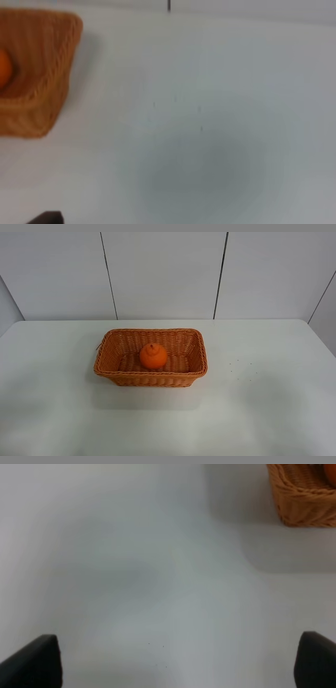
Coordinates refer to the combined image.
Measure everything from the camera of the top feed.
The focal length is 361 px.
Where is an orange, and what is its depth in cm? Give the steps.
Pixel: (4, 68)
Edges: (6, 50), (6, 84)
Apparent size = 84 − 50 = 34 px
Physical size ≈ 5.1 cm
Depth = focal length × physical size ÷ apparent size = 361 × 5.1 ÷ 34 = 54.1 cm
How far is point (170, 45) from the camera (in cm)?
62.2
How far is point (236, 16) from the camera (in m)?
0.68
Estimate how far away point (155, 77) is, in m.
0.57
